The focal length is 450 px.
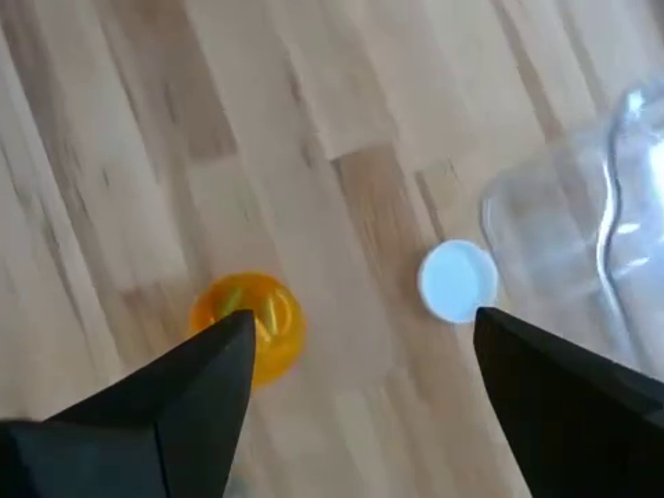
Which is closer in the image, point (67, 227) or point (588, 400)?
point (588, 400)

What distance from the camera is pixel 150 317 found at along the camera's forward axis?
0.210 meters

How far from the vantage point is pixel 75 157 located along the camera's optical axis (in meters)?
0.210

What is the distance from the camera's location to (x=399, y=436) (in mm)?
231

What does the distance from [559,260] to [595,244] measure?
27 mm

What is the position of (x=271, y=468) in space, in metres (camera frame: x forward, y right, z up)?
(0.216, -0.029, -0.106)

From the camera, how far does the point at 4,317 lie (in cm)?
19.7

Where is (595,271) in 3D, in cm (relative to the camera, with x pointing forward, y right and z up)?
(26.5, 15.6, -1.4)

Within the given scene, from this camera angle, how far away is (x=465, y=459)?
238 millimetres

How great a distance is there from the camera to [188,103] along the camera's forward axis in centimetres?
22.3

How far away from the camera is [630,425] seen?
0.194ft

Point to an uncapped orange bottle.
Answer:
(280, 342)

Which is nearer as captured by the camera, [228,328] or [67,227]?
[228,328]

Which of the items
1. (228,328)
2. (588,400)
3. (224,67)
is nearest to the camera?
(588,400)

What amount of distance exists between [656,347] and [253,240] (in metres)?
0.248

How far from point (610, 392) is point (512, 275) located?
0.197m

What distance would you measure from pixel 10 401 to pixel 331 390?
0.144 m

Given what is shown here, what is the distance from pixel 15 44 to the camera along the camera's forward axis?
0.689 ft
